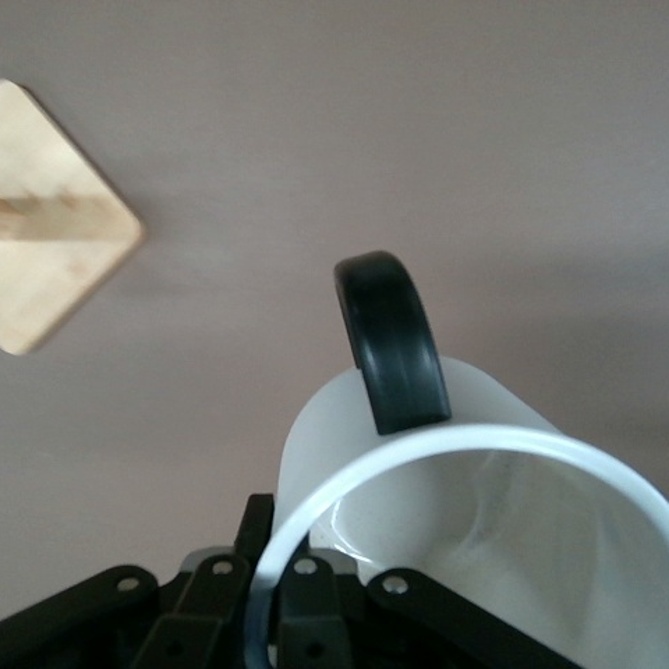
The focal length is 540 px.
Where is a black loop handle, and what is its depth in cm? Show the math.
Location: (388, 331)
Edges: (369, 254), (414, 427)
Span in pixels = √((414 − 369)² + (427 − 254)²) = 179 px
Physical span ≈ 3.9 cm
Distance from the camera = focal length × physical span ÷ span in pixels = 540 × 3.9 ÷ 179 = 11.8 cm
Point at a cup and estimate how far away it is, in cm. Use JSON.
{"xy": [466, 491], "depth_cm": 19.2}
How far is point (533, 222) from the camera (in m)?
0.397
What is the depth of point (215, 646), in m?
0.086
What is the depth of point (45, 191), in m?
0.422
